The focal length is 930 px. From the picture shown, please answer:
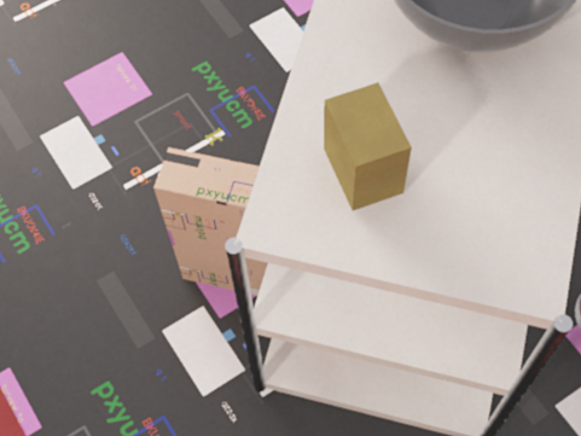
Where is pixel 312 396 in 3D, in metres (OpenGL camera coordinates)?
(0.020, -0.162, -0.841)

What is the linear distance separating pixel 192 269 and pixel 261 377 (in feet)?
0.424

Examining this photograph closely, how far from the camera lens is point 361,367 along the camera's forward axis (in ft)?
2.780

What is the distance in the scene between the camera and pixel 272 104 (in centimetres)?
99.8

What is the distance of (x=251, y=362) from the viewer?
77.9 centimetres

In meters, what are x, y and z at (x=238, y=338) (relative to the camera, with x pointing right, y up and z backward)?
(-0.049, -0.115, -0.878)

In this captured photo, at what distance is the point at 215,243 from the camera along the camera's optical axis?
2.657 ft

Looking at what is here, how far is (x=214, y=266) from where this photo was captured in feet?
2.814

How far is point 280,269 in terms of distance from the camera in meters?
0.735

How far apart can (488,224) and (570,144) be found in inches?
3.30

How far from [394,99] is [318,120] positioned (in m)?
0.055

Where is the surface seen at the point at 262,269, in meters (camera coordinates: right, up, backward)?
(-0.025, -0.047, -0.837)

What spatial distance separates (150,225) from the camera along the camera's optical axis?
93.5cm

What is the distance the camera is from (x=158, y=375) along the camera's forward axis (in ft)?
2.836

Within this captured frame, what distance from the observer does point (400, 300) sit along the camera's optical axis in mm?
721
